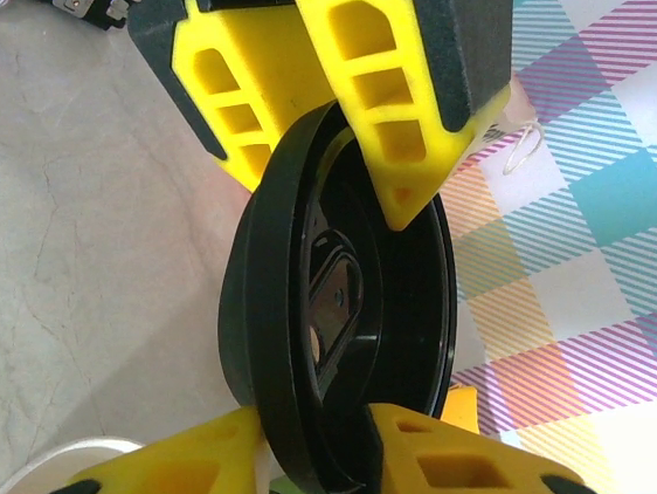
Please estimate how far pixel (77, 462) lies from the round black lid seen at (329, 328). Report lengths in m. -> 0.136 m
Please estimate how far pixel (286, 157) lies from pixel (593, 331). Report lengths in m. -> 0.577 m
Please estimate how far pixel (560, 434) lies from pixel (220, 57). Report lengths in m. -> 0.609 m
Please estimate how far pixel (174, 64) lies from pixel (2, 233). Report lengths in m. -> 0.268 m
